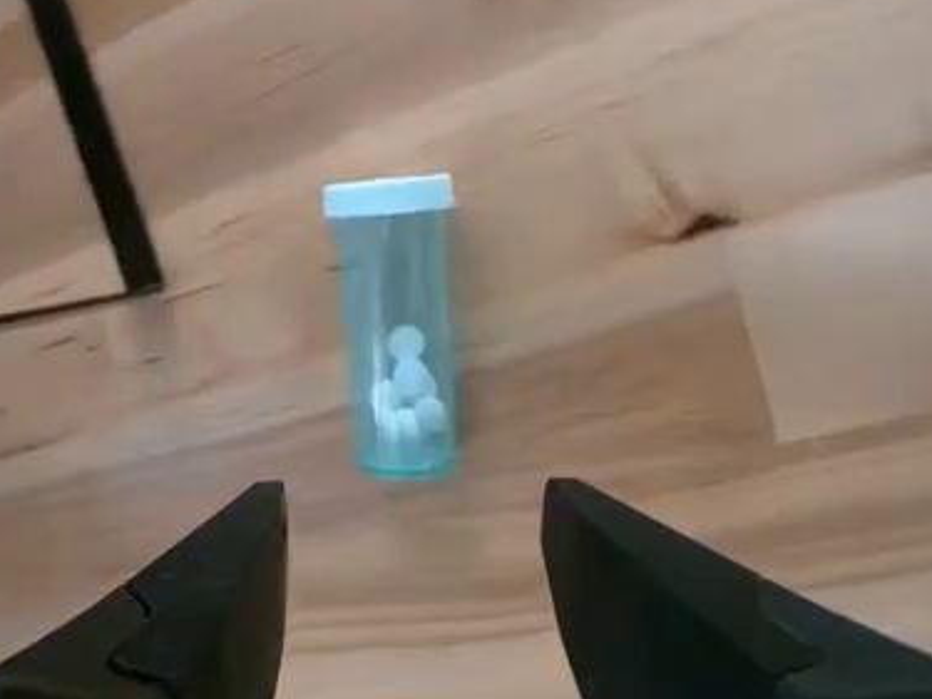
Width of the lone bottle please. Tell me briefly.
I'd say 2.4cm.
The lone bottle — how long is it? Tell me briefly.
close to 6.6cm
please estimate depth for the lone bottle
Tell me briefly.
I'd say 18.0cm.
